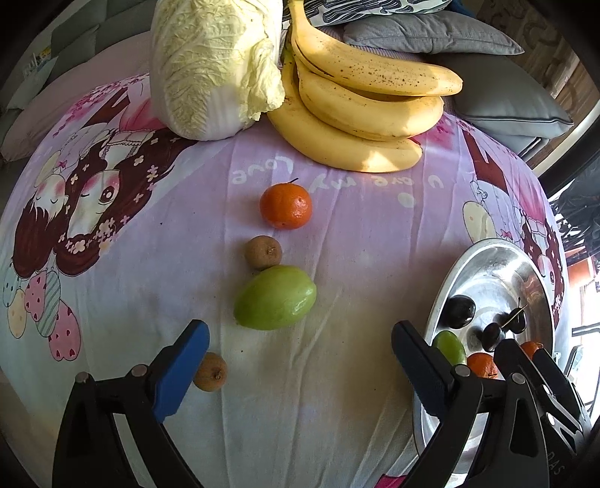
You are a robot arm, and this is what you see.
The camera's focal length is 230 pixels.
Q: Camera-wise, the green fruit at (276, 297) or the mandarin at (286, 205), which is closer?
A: The green fruit
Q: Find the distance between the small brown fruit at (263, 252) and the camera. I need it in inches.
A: 5.8 in
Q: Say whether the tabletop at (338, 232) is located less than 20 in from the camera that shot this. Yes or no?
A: Yes
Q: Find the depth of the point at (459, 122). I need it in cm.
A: 27.0 cm
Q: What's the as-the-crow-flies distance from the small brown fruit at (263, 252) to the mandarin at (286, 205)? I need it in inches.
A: 1.4 in
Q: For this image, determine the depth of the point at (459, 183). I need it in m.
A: 0.215 m
